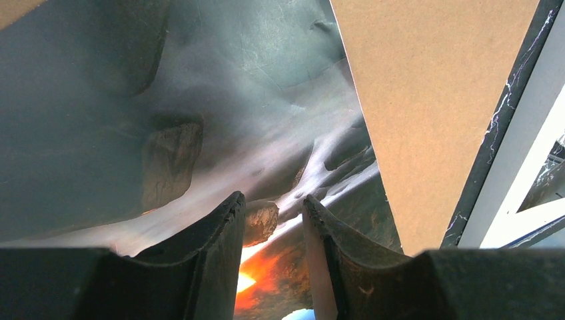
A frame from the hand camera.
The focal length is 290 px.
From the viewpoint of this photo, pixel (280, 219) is 21.4 centimeters away.
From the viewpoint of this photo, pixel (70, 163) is 13.6 centimeters away.
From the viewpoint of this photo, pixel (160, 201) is 16.6 centimeters away.
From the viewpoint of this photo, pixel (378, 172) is 22.6 centimeters away.
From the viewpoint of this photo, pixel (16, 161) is 12.7 centimeters away.
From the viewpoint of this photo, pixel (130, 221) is 16.7 centimeters away.
